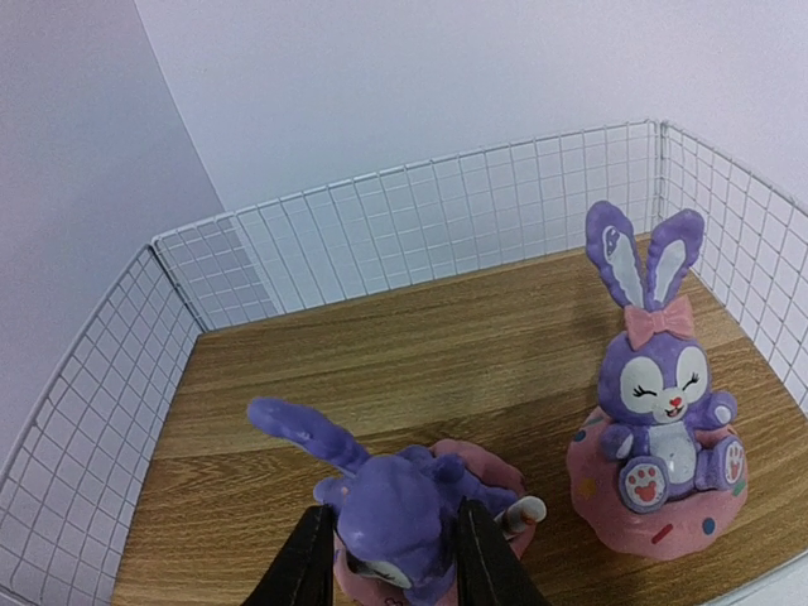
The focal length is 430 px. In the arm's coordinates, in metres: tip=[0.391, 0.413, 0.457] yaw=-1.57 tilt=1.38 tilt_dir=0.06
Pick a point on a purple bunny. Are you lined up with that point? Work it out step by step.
Purple bunny: pixel (402, 503)
Going straight down, the gripper lands at: (392, 524)
Gap right in the image ≈ 0.006 m
Gap up in the image ≈ -0.002 m
Image right, in the arm's axes = (cos(yaw), sin(yaw)) = (cos(-1.57), sin(-1.57)) = (0.001, -1.000)
Image up, in the arm's axes = (-sin(yaw), cos(yaw)) = (1.000, 0.001)
Move = gap right × image right + gap up × image up = 0.006 × (0.001, -1.000) + (-0.002) × (1.000, 0.001) = (-0.002, -0.006) m
Goal = tip + move = (0.391, 0.413) + (-0.002, -0.006) = (0.389, 0.407) m
Length of the move = √((-0.002)² + (-0.006)²) = 0.006 m
Lined up (within 0.02 m)? 0.006 < 0.02, so yes
